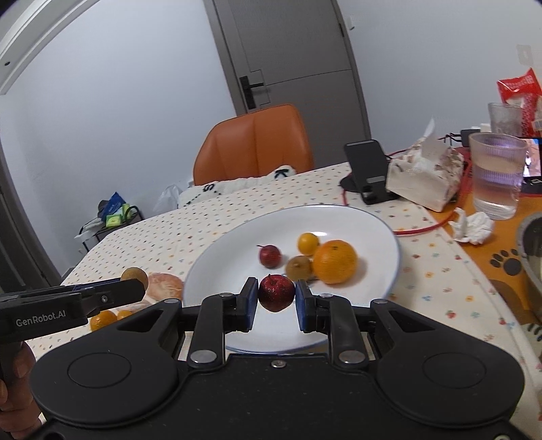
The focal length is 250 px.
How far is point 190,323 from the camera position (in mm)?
87

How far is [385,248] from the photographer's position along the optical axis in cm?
21.2

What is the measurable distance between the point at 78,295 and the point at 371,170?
1.274ft

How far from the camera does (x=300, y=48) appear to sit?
4.552ft

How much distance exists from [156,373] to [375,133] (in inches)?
69.91

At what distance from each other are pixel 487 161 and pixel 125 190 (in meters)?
2.165

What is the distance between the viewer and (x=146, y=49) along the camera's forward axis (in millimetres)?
1301

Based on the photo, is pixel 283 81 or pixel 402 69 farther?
pixel 283 81

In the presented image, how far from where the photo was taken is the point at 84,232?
5.427ft

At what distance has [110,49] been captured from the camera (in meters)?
1.244

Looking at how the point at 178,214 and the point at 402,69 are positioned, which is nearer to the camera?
the point at 178,214

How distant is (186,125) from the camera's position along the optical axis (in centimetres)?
159.8

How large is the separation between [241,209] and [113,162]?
5.860ft

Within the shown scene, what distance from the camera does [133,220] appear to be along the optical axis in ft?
5.754

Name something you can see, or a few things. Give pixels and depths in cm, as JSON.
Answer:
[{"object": "orange", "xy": [334, 261], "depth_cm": 21.2}, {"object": "small red apple", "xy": [277, 293], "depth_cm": 12.3}]

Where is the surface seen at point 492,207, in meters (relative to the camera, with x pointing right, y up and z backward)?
(0.272, 0.020, -0.236)

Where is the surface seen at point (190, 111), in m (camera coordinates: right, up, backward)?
(-0.613, 0.775, -1.559)

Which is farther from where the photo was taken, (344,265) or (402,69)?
(402,69)
